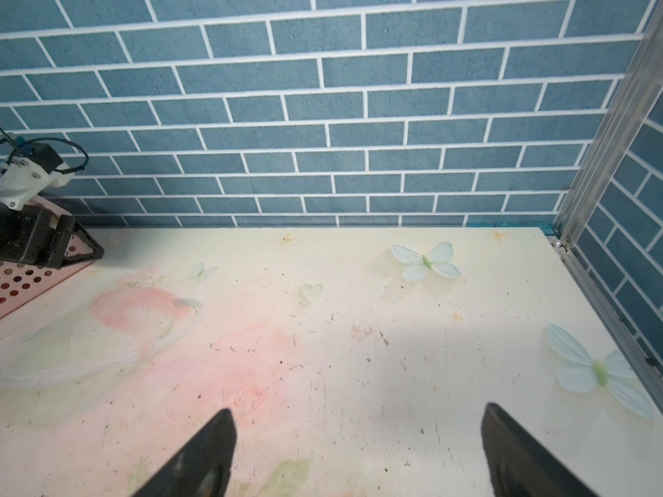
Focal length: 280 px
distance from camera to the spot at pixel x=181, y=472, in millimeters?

~69 mm

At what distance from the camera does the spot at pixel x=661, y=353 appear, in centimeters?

~31.9 cm

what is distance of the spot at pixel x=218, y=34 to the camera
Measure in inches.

~15.9 in

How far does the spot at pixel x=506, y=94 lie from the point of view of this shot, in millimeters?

~388 mm

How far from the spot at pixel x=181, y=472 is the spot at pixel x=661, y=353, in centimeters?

~52.9 cm

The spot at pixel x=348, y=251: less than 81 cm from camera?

yes

